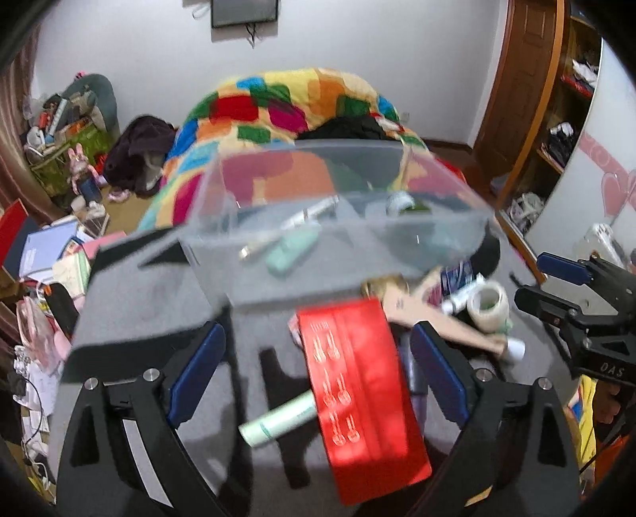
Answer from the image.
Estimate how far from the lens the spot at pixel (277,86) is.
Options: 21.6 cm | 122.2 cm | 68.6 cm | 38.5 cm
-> 68.6 cm
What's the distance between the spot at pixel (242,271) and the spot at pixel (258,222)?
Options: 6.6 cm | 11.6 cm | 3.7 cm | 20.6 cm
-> 11.6 cm
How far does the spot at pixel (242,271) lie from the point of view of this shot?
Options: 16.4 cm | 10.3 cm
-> 16.4 cm
